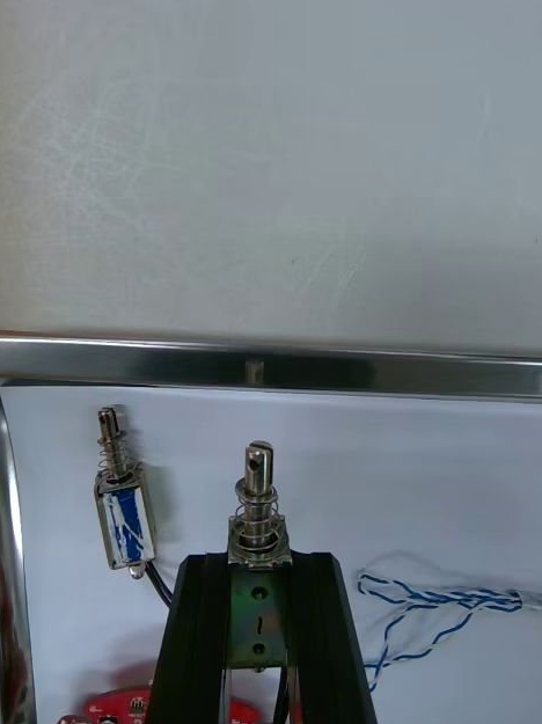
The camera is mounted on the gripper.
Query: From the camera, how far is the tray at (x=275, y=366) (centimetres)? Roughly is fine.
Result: 15 centimeters
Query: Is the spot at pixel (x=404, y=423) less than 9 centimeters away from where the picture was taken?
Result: no
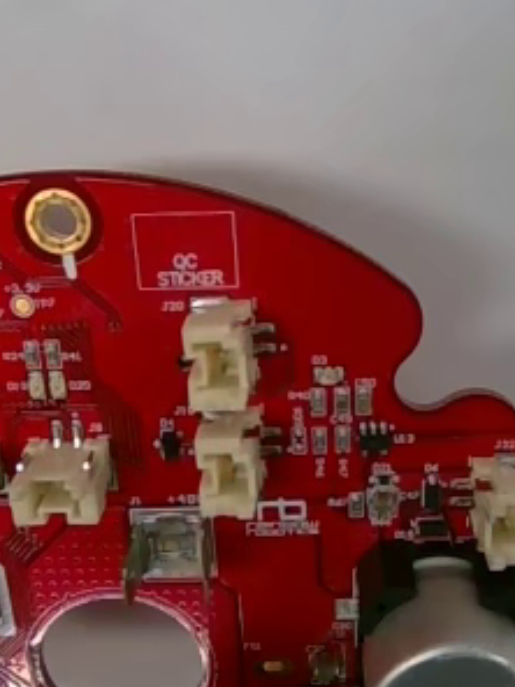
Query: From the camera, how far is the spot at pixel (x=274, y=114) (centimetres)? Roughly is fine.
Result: 10 centimeters
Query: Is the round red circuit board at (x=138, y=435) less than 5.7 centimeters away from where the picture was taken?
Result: no
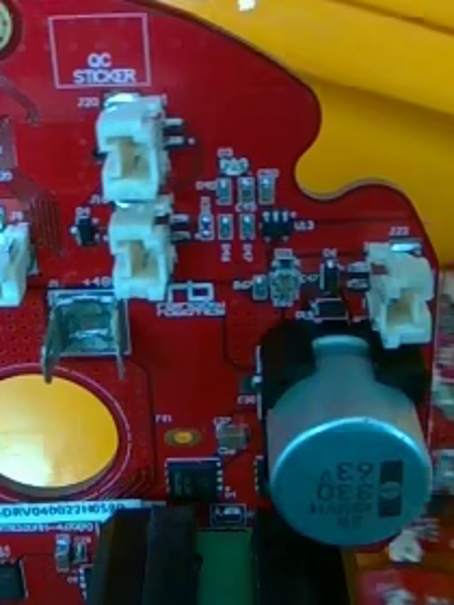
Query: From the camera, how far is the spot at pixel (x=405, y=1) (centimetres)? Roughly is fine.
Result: 16 centimeters
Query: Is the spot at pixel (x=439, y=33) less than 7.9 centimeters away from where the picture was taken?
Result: no
